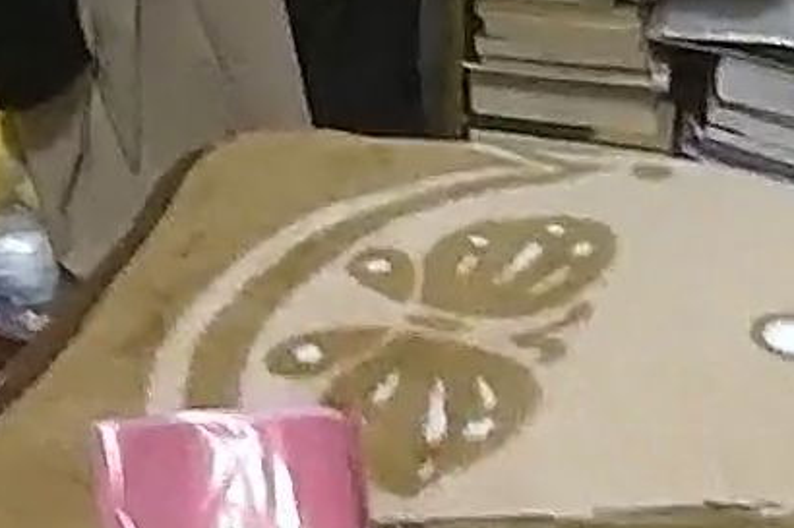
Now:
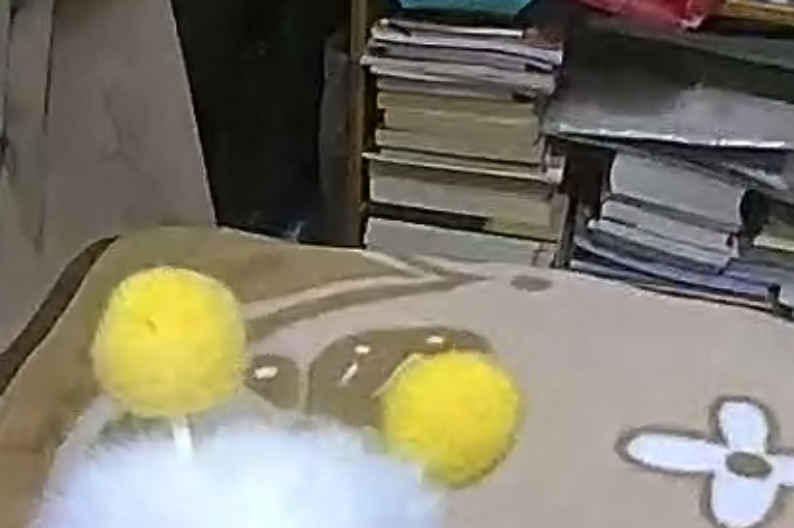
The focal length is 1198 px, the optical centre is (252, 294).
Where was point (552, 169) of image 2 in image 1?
[658, 75]
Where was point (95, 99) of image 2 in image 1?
[187, 15]
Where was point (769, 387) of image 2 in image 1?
out of view
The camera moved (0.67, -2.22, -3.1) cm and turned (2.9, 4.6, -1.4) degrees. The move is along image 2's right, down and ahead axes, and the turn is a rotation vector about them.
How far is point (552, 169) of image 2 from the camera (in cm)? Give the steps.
Same point in image 1: (658, 75)
Lens distortion: too large to triangulate
Depth ~ 118.2 cm
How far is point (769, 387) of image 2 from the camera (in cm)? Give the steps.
Same point in image 1: out of view, so can't triangulate
Depth ~ 53.3 cm
